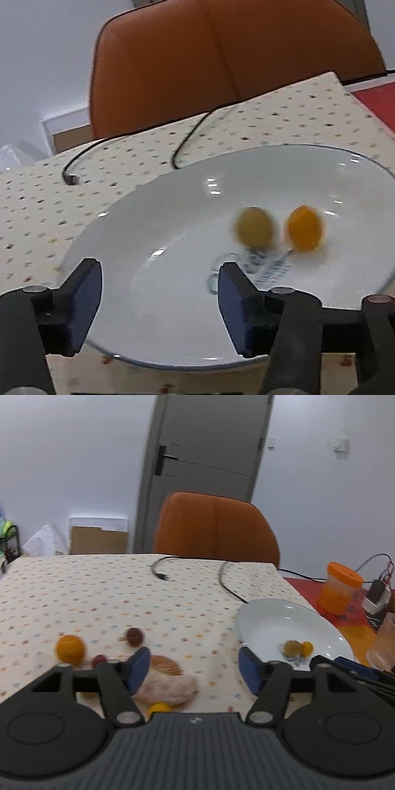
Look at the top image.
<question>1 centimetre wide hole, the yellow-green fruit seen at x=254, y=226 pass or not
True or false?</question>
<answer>false</answer>
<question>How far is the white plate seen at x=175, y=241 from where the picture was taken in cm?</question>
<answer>31.0</answer>
